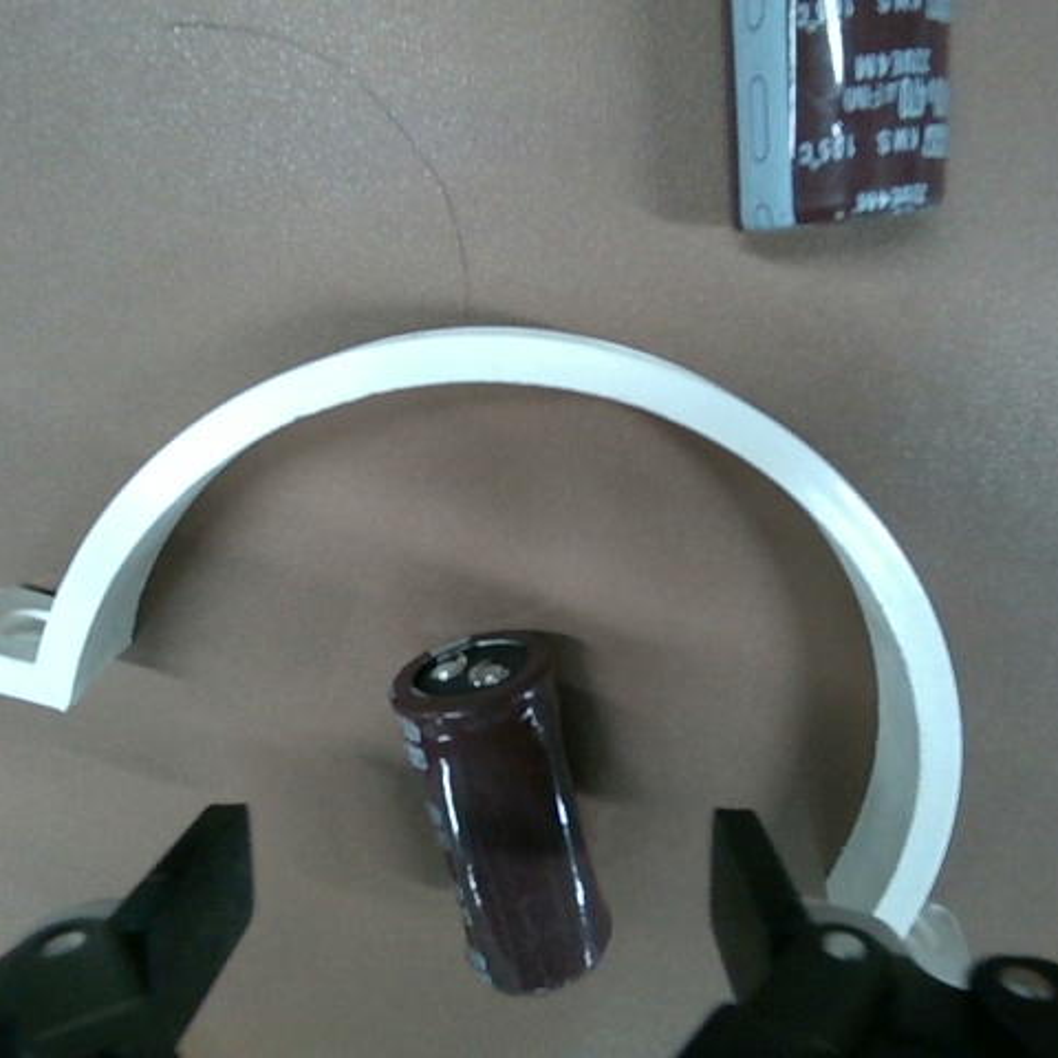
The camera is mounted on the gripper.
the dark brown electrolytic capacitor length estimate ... 6.6 centimetres
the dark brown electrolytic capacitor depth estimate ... 14.7 centimetres
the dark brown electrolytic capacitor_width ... 2.4 centimetres
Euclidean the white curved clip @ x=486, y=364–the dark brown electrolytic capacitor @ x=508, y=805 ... 7.5 centimetres
